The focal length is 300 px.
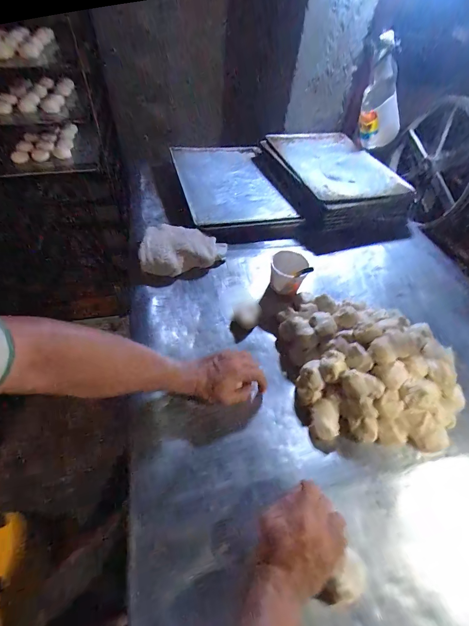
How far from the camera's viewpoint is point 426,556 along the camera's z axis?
41.5 cm

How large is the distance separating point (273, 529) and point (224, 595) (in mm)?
99

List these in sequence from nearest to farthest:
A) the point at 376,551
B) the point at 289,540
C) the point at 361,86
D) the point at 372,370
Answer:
the point at 289,540, the point at 376,551, the point at 372,370, the point at 361,86

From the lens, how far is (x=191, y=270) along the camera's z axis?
0.734 meters

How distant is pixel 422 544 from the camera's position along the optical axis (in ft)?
1.390

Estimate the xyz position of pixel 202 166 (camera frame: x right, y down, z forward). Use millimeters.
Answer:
(-106, -487, 983)

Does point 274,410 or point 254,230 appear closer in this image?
point 274,410

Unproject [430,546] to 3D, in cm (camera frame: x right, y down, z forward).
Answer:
(28.1, 33.4, 42.3)

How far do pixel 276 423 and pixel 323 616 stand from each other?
24.1cm

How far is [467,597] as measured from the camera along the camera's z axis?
389 mm

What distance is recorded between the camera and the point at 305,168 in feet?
3.091

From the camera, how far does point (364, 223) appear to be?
2.778 feet

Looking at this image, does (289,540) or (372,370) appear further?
(372,370)

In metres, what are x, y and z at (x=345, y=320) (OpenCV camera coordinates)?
(0.221, 0.014, 0.589)

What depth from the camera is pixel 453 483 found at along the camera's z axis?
18.80 inches

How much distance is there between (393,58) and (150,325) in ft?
3.492

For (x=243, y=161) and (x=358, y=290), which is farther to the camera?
(x=243, y=161)

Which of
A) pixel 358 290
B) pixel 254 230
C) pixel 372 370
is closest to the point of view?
pixel 372 370

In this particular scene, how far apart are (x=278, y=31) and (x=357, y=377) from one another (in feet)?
2.836

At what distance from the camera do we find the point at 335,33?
847mm

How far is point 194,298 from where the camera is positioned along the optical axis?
2.282 ft

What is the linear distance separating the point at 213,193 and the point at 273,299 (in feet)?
1.459

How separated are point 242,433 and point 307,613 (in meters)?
0.229
